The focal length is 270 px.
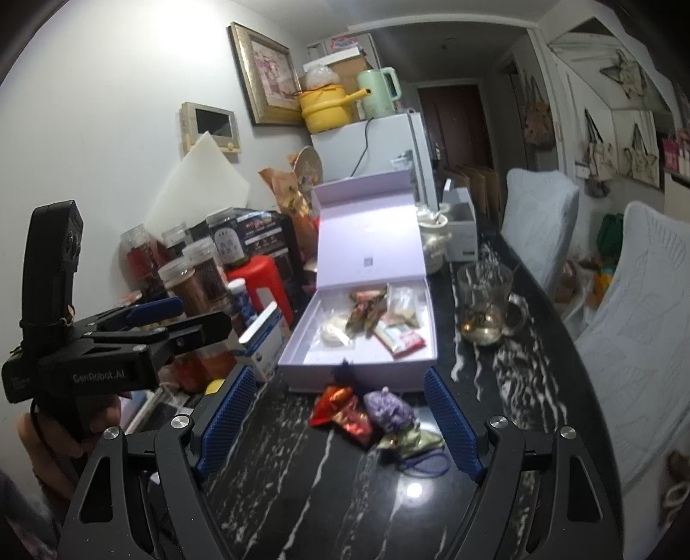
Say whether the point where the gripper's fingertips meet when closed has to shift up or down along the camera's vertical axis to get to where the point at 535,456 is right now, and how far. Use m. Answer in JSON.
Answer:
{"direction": "down", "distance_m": 0.019}

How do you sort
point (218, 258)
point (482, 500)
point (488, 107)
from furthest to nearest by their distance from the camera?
point (488, 107), point (218, 258), point (482, 500)

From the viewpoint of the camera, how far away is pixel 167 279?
35.5cm

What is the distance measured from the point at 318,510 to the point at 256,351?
26.3 cm

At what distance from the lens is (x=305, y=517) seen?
210 mm

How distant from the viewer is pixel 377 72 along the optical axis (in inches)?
34.10

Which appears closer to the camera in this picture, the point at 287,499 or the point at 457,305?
the point at 287,499

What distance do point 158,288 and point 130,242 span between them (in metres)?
0.112

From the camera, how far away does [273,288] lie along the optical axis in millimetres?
505

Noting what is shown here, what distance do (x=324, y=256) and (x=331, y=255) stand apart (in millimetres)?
18

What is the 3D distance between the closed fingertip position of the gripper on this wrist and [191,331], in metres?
0.085

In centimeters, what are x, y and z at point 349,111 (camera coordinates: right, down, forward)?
(4.8, -84.4, 102.1)

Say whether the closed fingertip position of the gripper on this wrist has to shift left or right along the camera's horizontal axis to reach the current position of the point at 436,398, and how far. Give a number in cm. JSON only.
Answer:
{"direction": "right", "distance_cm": 4.1}

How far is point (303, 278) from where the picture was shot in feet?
2.073

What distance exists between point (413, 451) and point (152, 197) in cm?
67.1

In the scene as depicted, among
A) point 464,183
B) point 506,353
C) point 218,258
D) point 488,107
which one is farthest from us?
point 488,107

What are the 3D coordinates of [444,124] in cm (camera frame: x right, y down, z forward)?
(152.1, -246.4, 306.2)

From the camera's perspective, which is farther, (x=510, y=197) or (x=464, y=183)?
(x=464, y=183)

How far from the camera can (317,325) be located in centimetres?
52.1

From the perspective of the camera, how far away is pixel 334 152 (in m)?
1.096

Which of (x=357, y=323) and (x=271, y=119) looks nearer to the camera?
(x=357, y=323)

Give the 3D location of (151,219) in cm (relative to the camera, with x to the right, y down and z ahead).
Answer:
(-40.2, -16.0, 44.9)

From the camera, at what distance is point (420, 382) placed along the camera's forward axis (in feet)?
1.083

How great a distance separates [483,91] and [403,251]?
390.0 centimetres

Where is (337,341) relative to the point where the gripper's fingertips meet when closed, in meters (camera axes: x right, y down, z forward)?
(-0.005, 0.047, 0.332)

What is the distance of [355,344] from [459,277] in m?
0.207

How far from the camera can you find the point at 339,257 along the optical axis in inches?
22.09
